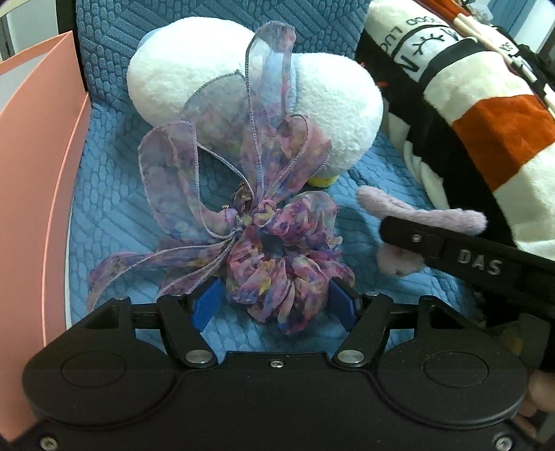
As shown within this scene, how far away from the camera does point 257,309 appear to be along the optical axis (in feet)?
0.533

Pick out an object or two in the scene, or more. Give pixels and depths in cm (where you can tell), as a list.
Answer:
- pink box [38, 194]
- white plush duck [322, 100]: 17.8 cm
- blue quilted seat [114, 208]: 20.7 cm

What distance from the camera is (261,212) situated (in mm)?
164

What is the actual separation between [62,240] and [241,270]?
166 mm

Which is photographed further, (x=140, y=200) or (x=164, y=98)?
(x=140, y=200)

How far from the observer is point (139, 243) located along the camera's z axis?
19.7cm

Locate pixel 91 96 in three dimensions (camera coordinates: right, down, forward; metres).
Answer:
(-0.230, -0.156, 0.237)

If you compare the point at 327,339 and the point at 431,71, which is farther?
the point at 431,71

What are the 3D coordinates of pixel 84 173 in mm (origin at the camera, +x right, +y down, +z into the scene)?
(-199, -50, 216)

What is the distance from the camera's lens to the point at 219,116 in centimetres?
17.0

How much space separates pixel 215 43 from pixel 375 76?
0.268 metres

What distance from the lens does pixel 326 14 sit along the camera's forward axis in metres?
0.260

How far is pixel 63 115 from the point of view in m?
0.177

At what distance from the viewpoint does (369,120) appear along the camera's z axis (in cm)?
19.0

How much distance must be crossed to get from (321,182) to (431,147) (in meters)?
0.161

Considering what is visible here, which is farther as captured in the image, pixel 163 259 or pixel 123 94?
pixel 123 94

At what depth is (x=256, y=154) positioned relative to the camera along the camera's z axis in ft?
0.520

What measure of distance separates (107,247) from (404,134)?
0.363 metres
